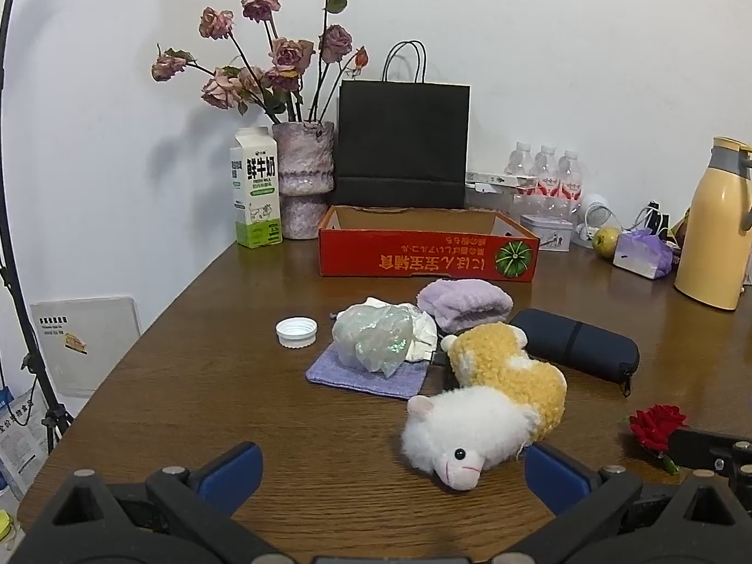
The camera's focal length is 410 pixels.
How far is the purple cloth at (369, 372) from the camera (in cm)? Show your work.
Real span ≈ 9.9 cm
Endpoints: (314, 362), (423, 382)
Apparent span = √((423 − 314)² + (382 − 362)²) = 111 px
Depth = focal length × real span ÷ apparent span = 410 × 9.9 ÷ 111 = 36.6 cm
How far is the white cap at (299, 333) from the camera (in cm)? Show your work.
Real span ≈ 4.1 cm
Endpoints: (276, 333), (316, 333)
Apparent span = 316 − 276 = 40 px
Depth = focal length × real span ÷ apparent span = 410 × 4.1 ÷ 40 = 42.0 cm
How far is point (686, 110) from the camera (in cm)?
78.0
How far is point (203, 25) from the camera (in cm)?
51.1
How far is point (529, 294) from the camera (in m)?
0.568
